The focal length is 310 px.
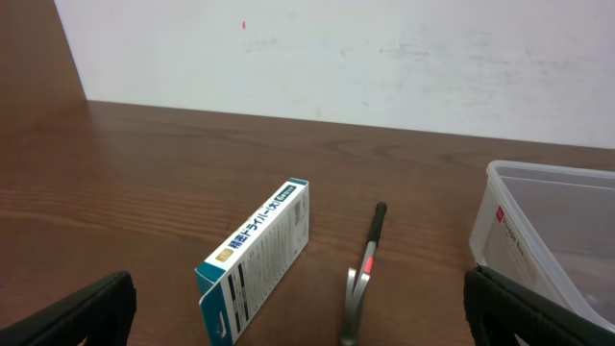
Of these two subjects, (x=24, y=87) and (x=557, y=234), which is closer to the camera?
(x=557, y=234)

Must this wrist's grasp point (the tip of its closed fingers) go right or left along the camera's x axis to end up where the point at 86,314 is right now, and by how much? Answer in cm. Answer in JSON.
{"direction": "left", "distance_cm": 5.0}

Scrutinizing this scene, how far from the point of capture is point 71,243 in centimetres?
32.5

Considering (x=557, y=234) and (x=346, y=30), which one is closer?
(x=557, y=234)

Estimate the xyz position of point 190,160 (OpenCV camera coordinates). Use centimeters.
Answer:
(-18.2, -1.9, 47.7)

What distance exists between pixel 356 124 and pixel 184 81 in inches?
13.72

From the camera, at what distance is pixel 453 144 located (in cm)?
56.1

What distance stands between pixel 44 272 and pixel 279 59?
1.469ft

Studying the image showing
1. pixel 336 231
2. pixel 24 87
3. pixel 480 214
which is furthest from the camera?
pixel 24 87

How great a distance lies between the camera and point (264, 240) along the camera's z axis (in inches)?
9.83

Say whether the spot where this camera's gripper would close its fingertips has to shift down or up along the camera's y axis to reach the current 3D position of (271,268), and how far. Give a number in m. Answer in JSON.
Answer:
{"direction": "down", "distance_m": 0.049}

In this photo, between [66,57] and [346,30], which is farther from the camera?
[66,57]

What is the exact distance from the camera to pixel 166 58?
0.59 m

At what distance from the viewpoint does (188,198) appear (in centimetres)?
39.9

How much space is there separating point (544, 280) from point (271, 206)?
19.9 centimetres

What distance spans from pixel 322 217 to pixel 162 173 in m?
0.24

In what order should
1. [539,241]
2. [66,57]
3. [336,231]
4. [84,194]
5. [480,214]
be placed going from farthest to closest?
[66,57]
[84,194]
[336,231]
[480,214]
[539,241]

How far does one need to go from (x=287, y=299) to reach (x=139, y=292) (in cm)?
21.0

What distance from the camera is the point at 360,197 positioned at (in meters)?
0.42

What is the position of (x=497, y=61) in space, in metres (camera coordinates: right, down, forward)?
(0.312, -0.186, 0.513)

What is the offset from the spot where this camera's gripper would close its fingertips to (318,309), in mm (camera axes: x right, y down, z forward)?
(9, 87, 180)

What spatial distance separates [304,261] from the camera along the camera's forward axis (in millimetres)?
320

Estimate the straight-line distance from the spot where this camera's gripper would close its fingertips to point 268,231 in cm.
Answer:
16.0

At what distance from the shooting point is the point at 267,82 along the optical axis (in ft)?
1.93

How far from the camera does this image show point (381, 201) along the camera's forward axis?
16.14 inches

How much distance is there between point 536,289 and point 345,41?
1.474 ft

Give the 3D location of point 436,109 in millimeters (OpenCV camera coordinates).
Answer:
(234, -118, 571)
